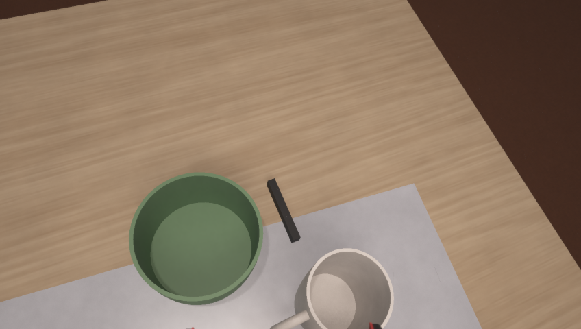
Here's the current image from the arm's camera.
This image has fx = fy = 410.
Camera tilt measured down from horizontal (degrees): 65
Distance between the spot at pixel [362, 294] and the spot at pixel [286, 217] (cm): 12.9
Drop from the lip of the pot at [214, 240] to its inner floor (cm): 7.8
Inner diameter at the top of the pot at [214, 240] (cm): 12.9
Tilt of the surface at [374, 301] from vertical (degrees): 2
